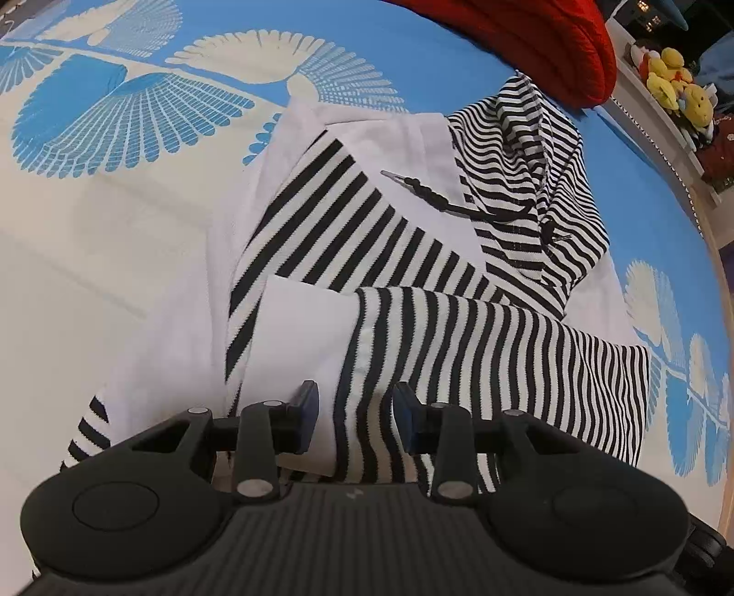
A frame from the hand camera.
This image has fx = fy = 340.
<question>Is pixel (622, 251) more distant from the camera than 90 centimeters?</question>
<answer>No.</answer>
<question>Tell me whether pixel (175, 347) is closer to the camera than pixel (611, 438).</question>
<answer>Yes.</answer>
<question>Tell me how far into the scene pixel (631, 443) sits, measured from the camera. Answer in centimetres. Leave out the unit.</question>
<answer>25.5</answer>
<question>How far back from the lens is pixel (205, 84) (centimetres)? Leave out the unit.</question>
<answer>24.1</answer>
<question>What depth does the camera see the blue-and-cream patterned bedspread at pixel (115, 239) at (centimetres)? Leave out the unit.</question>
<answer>18.1</answer>
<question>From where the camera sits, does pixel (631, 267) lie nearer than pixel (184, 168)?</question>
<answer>No.</answer>
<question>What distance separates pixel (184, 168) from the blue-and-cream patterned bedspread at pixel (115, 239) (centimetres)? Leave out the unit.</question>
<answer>7.2</answer>
